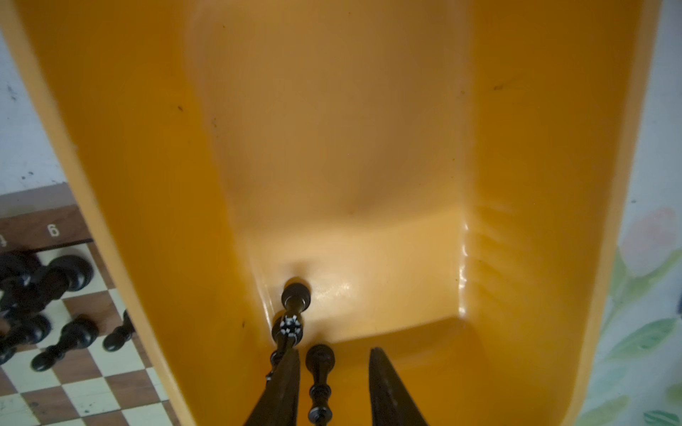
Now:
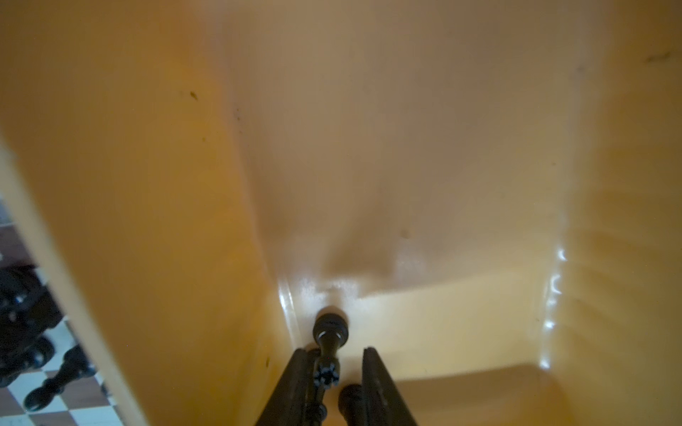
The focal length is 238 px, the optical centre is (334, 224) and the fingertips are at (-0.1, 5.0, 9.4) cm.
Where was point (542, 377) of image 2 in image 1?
[463, 326]
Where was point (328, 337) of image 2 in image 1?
[293, 300]
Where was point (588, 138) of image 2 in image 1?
[472, 141]
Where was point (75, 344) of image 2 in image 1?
[72, 319]
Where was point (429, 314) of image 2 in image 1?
[375, 279]
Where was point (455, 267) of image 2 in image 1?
[391, 238]
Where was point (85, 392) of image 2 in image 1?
[78, 366]
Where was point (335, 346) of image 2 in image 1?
[299, 307]
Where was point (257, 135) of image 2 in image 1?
[231, 139]
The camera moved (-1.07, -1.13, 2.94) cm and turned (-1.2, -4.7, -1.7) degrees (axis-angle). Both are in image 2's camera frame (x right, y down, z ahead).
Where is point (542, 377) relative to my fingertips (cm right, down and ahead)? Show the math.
Match in image 1: (463, 326)
Lens distortion: small
Without the rotation = (463, 326) rotated by (1.2, 4.7, 1.7) degrees = (485, 329)
Disparity in x = 485 − 542 = -57 px
Pixels from centre = 485 − 334 = 151 px
Depth = (focal length × move right − pixels from centre × move ahead) ÷ disparity = (238 × (-1.07) − 151 × 2.94) ÷ (-57) = (-254.66 − 443.94) ÷ (-57) = -698.6 ÷ (-57) = 12.3 cm
Right of the camera ≈ 10.8 cm
Down from the camera ≈ 7.4 cm
From the fingertips = (right, down, depth) − fingertips = (10.8, 7.4, 12.3) − (-0.1, 5.0, 9.4) = (10.9, 2.4, 2.9) cm
Between the fingers? no
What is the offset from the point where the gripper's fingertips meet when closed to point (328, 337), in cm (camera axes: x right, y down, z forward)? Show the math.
Match in image 1: (293, 300)
Lens distortion: small
Without the rotation = (293, 300) rotated by (1.2, 4.7, 1.7) degrees = (311, 293)
Disparity in y = 293 − 337 = -44 px
Pixels from centre = 293 − 224 = 69 px
Depth = (focal length × move down − pixels from centre × move ahead) ÷ disparity = (238 × (-1.13) − 69 × 2.94) ÷ (-44) = (-268.94 − 202.86) ÷ (-44) = -471.8 ÷ (-44) = 10.7 cm
Right of the camera ≈ -0.3 cm
Down from the camera ≈ 4.7 cm
From the fingertips = (right, down, depth) − fingertips = (-0.3, 4.7, 10.7) − (-0.1, 5.0, 9.4) = (-0.2, -0.3, 1.3) cm
Between the fingers? maybe
